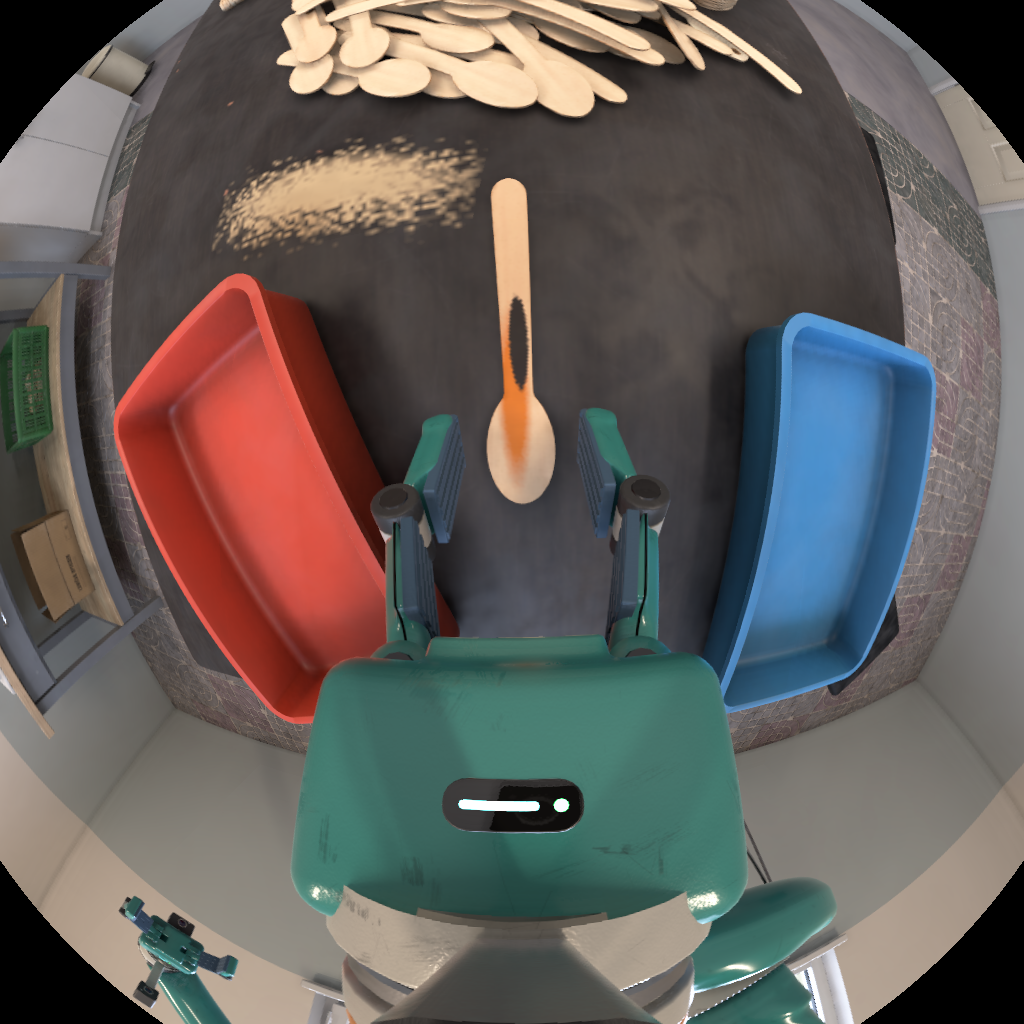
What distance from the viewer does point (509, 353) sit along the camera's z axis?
0.155 m

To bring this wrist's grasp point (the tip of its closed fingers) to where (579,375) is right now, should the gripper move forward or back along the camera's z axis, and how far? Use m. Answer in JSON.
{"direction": "forward", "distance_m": 0.023}

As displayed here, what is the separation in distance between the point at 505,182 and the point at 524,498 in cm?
15.5

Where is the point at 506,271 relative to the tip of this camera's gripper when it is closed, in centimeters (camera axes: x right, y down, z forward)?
(-0.5, -8.6, 0.7)

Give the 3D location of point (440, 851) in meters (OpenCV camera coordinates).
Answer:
(-0.010, 0.045, 0.034)

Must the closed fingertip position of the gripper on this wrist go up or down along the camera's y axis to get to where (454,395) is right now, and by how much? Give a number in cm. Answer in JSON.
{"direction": "up", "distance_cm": 3.3}

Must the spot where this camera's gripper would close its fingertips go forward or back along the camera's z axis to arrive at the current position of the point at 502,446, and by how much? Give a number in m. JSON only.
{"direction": "forward", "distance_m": 0.033}

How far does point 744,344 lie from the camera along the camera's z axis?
14.7 centimetres

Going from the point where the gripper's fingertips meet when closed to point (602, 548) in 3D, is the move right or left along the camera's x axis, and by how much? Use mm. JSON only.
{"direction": "right", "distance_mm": 43}

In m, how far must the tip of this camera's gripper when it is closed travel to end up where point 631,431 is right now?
0.064

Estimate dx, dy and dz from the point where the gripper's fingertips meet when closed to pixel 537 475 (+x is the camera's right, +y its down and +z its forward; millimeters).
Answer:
(9, 3, 37)

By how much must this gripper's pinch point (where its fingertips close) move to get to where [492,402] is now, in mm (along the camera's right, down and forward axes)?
(-12, -30, 29)

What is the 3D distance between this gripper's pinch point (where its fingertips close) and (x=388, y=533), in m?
0.056

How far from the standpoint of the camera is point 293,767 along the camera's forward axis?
47.51 inches

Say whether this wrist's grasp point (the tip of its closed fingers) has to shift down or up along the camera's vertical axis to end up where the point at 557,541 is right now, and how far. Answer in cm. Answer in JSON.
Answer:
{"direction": "down", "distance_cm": 3.5}

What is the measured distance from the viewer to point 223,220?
0.412 feet

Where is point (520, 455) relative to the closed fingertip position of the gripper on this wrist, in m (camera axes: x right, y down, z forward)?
(0.001, -0.006, 0.035)

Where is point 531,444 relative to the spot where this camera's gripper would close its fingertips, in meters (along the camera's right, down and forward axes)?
(0.006, -0.011, 0.033)
